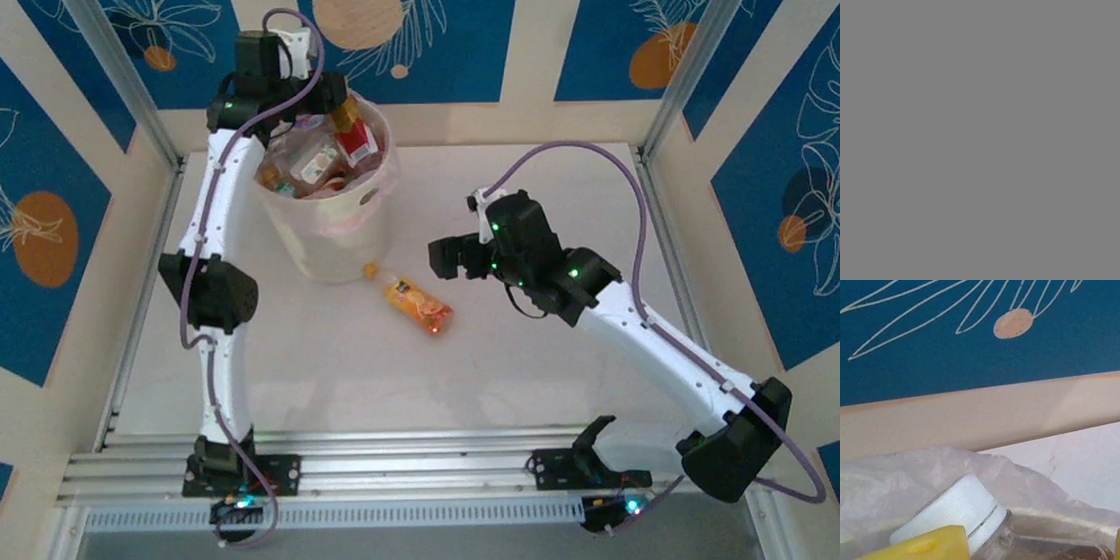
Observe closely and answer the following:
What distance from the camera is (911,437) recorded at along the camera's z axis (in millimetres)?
425

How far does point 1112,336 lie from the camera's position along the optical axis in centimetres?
37.9

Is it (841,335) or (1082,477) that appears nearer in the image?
(841,335)

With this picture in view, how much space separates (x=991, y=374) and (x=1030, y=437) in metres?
0.18

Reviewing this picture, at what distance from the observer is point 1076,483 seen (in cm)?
49.6

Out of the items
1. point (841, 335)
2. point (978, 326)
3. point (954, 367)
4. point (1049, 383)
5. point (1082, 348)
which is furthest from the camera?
point (1049, 383)

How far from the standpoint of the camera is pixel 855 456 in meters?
0.42

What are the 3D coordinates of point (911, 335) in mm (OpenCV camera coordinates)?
(-51, -63, 294)

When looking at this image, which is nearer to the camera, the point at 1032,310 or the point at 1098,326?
the point at 1032,310

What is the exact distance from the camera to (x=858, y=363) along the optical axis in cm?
30.2

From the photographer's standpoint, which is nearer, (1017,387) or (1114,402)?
(1017,387)

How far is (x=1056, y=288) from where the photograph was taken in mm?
295

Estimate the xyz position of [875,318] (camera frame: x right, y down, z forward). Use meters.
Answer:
(-0.070, -0.069, 0.269)

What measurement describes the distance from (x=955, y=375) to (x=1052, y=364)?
0.10 metres

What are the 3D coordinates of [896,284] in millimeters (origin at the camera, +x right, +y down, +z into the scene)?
(-53, -87, 250)

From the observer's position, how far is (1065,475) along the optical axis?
1.633 feet

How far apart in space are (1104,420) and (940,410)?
29.1 cm

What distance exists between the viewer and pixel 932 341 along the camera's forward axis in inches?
12.03

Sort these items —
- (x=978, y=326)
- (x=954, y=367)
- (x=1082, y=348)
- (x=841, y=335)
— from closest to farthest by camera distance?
(x=841, y=335), (x=978, y=326), (x=954, y=367), (x=1082, y=348)

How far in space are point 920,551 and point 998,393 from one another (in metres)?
0.33

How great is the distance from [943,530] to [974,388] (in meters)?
0.29

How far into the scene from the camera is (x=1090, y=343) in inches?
14.83

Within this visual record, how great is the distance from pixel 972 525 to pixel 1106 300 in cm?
28.7
